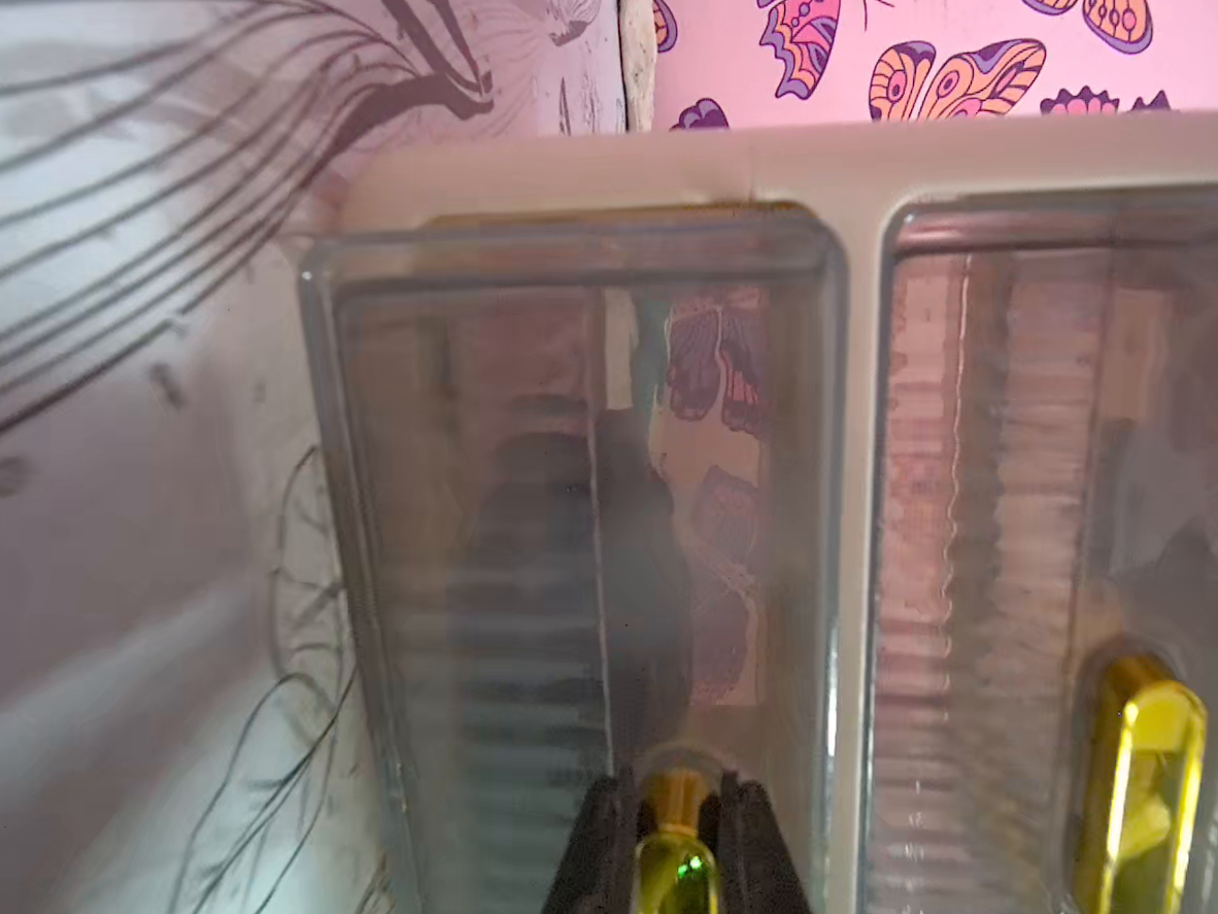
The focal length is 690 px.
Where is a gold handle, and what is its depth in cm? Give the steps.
Position in the image: (1132, 898)
Edges: (1085, 804), (1195, 817)
Size in the image = √((1195 - 1085)² + (817 - 804)²) = 111 px
True size ≈ 1.9 cm
Distance from the camera = focal length × true size / size in the image = 690 × 1.9 / 111 = 11.8 cm
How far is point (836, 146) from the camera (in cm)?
9.2
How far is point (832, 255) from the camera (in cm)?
9.3
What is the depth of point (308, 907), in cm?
10.7
